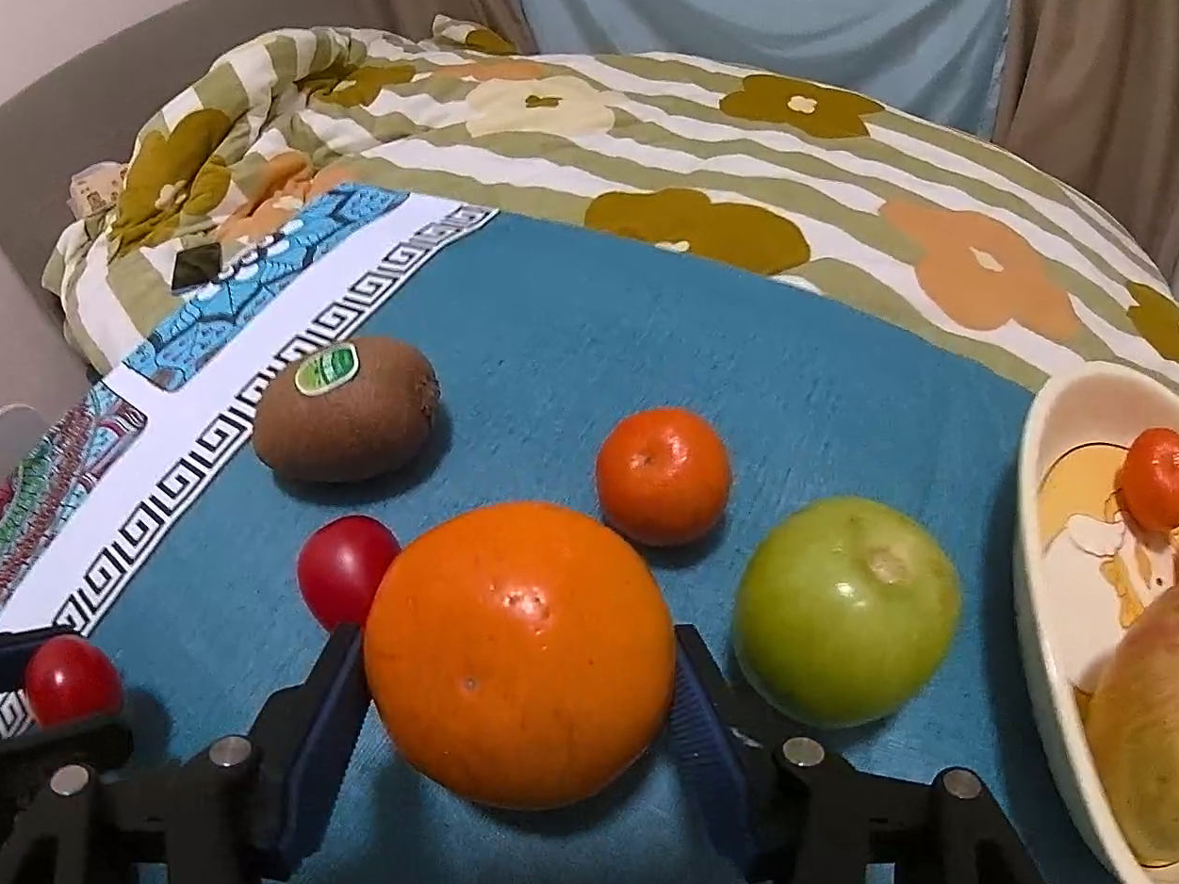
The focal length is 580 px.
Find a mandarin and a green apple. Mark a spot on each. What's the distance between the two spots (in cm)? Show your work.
Mandarin: pixel (663, 474), depth ~ 13.9 cm
Green apple: pixel (846, 611), depth ~ 9.5 cm
Gap in the image plane ~ 3.8 cm
Depth gap = 13.9 - 9.5 = 4.4 cm
Total distance = sqrt(gap in the image plane**2 + depth gap**2) = sqrt(3.8**2 + 4.4**2) = 5.8 cm
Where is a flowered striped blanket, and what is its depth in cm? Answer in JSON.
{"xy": [700, 130], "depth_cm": 71.5}
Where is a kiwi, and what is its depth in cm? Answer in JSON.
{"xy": [347, 422], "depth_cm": 16.2}
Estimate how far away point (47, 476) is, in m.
0.223
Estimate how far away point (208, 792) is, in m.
0.064
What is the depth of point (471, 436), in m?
0.192
